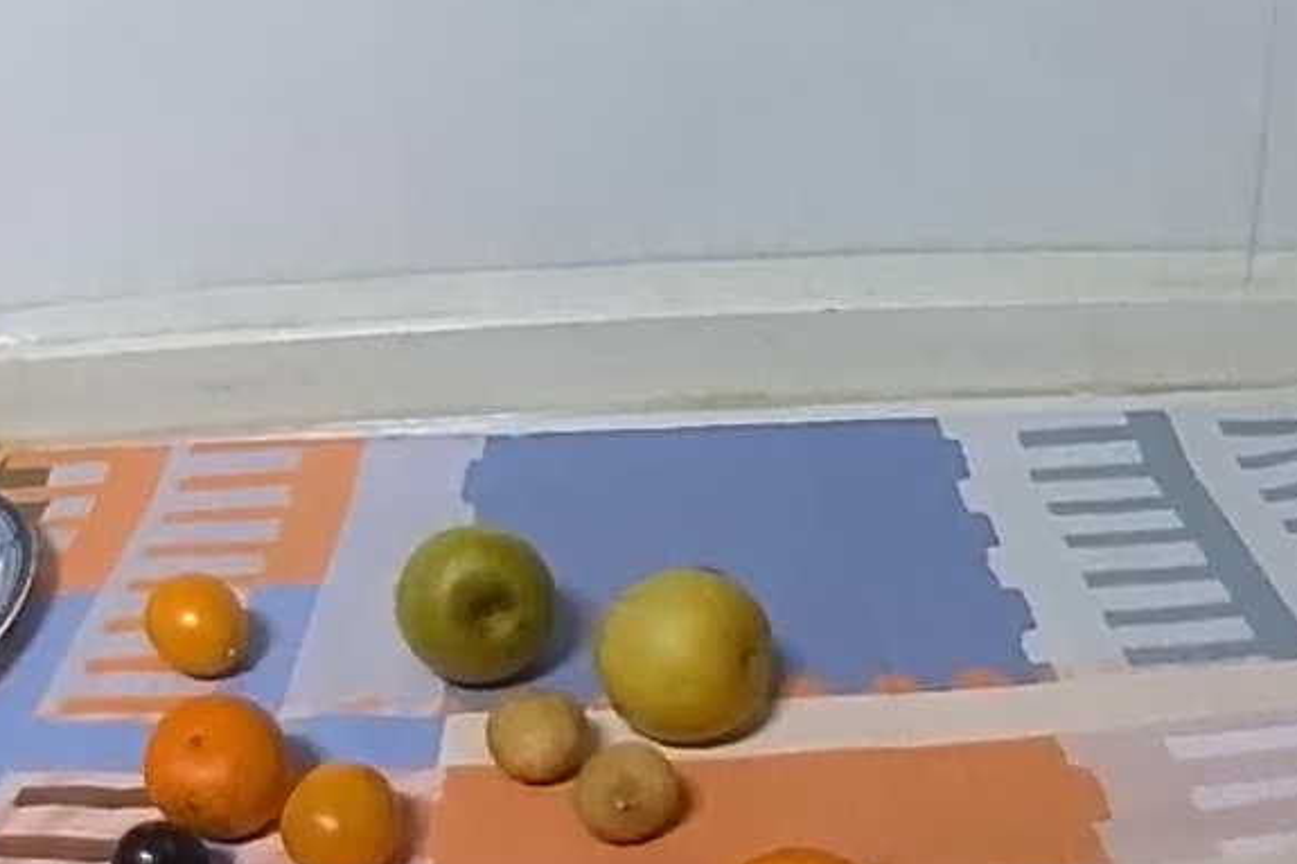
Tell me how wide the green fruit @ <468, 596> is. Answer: 49 mm
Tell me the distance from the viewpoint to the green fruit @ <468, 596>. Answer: 405 mm
